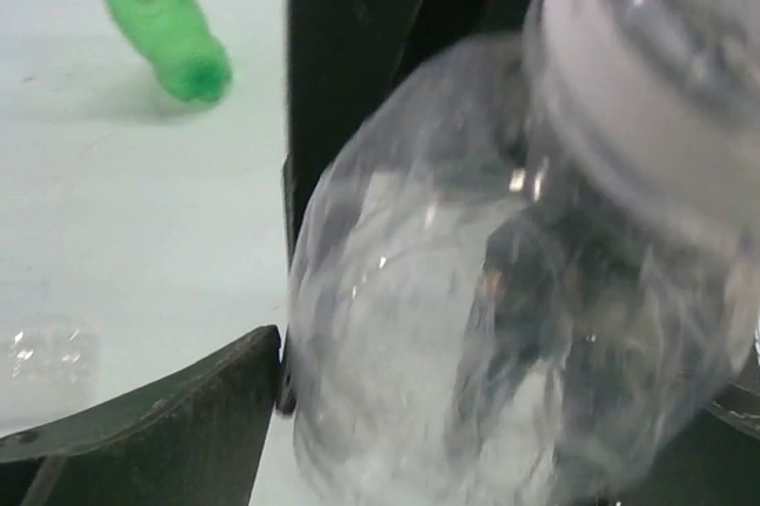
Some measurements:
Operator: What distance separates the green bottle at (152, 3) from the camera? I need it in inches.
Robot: Approx. 15.1 inches
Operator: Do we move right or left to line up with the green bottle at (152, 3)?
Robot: Left
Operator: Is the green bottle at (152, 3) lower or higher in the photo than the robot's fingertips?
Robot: Higher
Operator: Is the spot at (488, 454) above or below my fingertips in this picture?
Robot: Below
